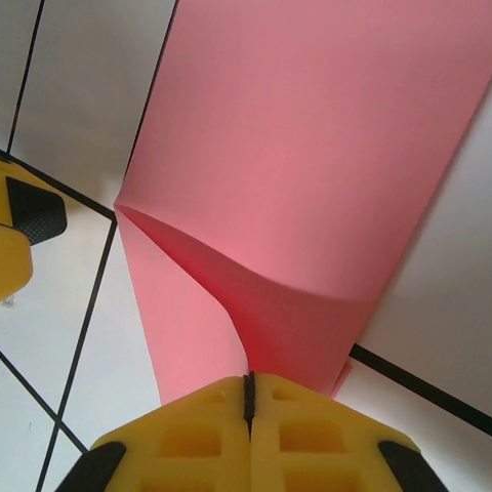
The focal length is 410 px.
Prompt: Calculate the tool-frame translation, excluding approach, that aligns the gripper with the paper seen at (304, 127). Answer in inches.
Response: It's 0.7 in right and 2.0 in up in the gripper's frame.

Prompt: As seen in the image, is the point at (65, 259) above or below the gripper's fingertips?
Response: In the image, the point at (65, 259) is above the gripper's fingertips.

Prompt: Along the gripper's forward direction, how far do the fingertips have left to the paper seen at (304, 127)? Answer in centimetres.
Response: About 5.7 cm, forward only.

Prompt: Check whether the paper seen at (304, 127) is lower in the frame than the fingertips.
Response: No.

